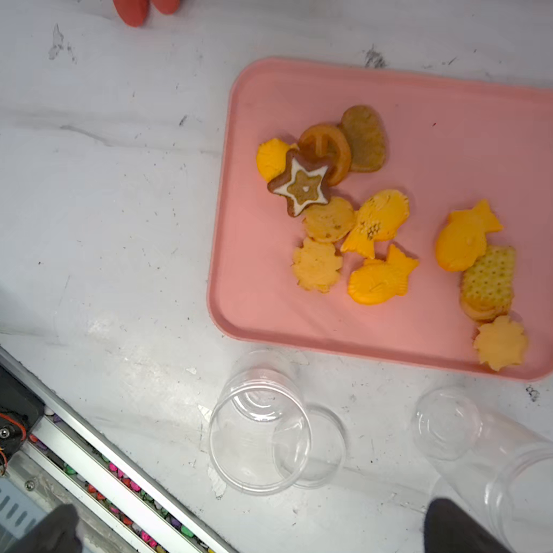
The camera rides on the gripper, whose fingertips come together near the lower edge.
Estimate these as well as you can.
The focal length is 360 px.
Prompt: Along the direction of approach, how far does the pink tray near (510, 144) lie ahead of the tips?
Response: 0.269 m more.

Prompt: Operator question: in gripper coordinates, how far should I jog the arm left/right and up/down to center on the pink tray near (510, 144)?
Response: To line the gripper up with the pink tray near (510, 144) in its own frame, it should move 0.214 m to the right and 0.072 m up.

